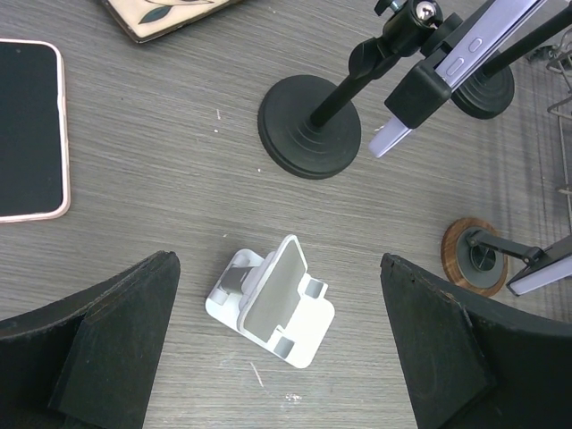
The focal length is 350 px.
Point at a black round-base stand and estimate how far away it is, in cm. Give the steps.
Location: (308, 151)
Endpoints: (271, 88), (346, 166)
Span in pixels = sqrt((346 - 271)**2 + (166 - 88)**2) = 108 px
True span ~ 10.8 cm
Depth = focal length * true span / span in pixels = 350 * 10.8 / 108 = 35.0 cm
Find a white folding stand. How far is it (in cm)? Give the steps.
Location: (266, 298)
Endpoints: (252, 341), (303, 257)
Span in pixels = sqrt((303 - 252)**2 + (341 - 257)**2) = 98 px
True span ~ 6.4 cm
Depth = focal length * true span / span in pixels = 350 * 6.4 / 98 = 22.9 cm
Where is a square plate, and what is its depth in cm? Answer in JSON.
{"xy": [146, 20], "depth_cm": 31.7}
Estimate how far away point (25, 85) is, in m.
0.280
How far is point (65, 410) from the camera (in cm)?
7.3
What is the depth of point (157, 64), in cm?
32.9
